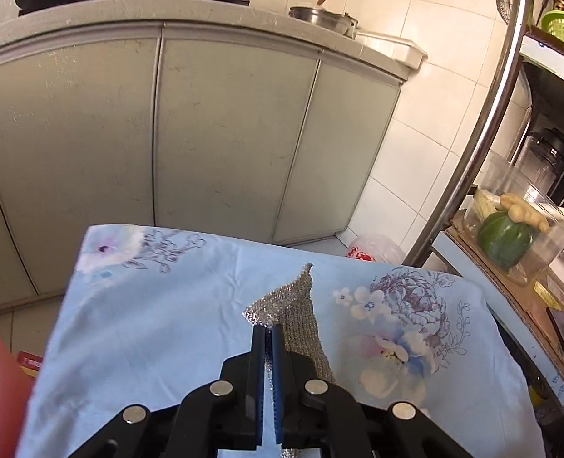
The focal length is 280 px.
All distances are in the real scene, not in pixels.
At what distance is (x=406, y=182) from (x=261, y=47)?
654 mm

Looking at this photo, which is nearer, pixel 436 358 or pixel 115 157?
pixel 436 358

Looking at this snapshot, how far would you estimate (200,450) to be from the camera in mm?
47

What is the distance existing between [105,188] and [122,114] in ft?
0.59

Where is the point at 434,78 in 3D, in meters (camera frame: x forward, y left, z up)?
(0.724, -0.498, 0.508)

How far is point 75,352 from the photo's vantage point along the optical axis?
0.16m

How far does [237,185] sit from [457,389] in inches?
27.05

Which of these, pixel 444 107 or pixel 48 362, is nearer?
pixel 48 362

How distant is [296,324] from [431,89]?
93.7 centimetres

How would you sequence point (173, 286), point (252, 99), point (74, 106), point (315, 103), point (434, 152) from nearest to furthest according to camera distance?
point (173, 286) < point (74, 106) < point (252, 99) < point (315, 103) < point (434, 152)

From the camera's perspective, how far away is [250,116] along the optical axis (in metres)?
0.65

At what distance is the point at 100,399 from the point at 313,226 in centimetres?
96.3

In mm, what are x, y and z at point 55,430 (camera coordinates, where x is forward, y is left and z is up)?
(105, 156, -132)

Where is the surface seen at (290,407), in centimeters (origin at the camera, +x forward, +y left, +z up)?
(6.8, -0.3, -5.0)

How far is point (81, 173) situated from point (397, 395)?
67.3 cm

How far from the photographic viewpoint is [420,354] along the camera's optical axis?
246 mm

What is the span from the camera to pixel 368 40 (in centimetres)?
77.9

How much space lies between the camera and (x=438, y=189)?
2.669ft

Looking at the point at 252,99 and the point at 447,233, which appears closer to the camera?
the point at 447,233

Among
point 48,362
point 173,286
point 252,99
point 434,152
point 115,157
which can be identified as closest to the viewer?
point 48,362

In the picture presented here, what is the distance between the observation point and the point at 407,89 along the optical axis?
0.82 m

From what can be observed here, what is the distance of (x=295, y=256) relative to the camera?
0.30 metres

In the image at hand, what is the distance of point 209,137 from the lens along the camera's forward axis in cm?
62.7
